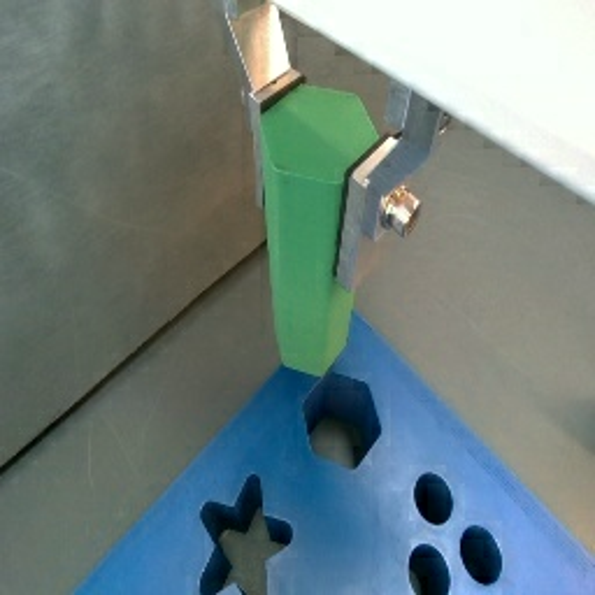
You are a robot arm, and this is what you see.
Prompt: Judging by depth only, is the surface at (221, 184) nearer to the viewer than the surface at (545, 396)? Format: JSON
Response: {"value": false}

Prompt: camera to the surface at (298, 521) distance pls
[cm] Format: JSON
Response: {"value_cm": 18.2}

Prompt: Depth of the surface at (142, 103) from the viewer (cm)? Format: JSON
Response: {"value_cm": 27.6}

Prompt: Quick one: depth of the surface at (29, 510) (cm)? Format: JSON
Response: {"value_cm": 23.7}

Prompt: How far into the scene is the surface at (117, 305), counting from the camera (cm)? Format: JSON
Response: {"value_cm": 27.8}

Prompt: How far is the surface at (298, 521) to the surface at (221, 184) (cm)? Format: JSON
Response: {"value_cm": 21.4}

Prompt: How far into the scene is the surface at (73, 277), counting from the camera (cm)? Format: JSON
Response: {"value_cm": 26.2}

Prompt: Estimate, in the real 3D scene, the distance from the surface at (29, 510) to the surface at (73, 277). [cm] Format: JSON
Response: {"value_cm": 11.9}

